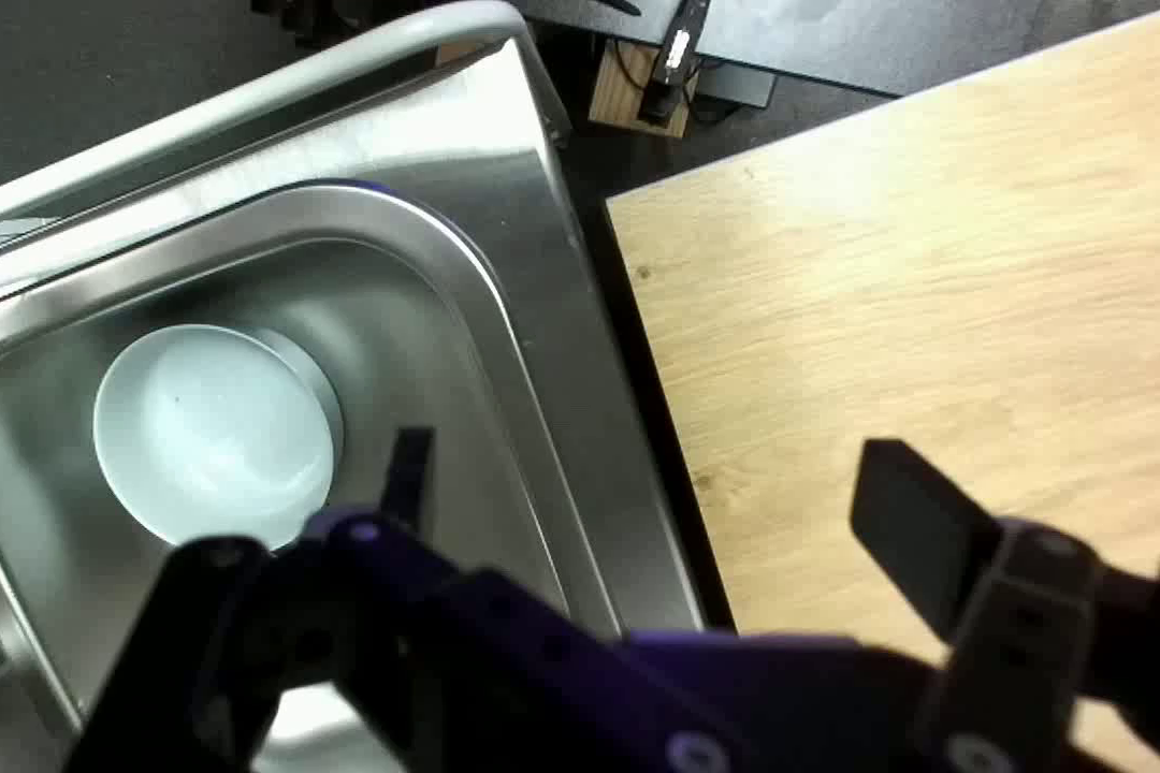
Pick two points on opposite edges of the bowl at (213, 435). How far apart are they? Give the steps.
Physical size ≈ 17.3 cm
Opposite edges: (92, 431), (338, 439)
Size in the image = √((338 - 92)² + (439 - 431)²) = 246 px
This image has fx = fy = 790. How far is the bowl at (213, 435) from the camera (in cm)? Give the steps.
Distance = focal length · physical size / size in the image = 790 · 17.3 / 246 = 55.6 cm
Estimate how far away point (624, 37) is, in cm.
46.6
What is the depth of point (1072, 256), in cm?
38.1
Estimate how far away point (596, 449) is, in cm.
43.6
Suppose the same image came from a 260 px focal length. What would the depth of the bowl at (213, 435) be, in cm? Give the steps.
Distance = focal length · physical size / size in the image = 260 · 17.3 / 246 = 18.3 cm
